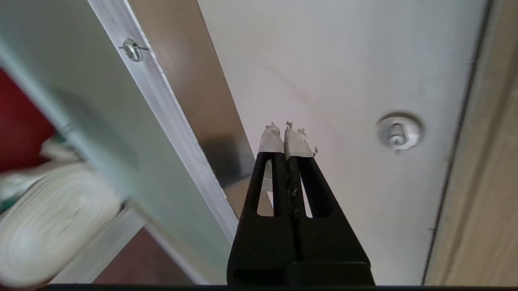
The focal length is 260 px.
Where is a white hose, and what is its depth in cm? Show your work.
Position in the image: (69, 205)
Opposite edges: (21, 198), (76, 254)
Apparent span = √((76 - 21)² + (254 - 198)²) = 78 px
Physical span ≈ 18.4 cm
Depth = focal length × physical span / apparent span = 260 × 18.4 / 78 = 61.3 cm
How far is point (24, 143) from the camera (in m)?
0.627
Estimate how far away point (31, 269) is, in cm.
56.8
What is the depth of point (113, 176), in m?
0.636
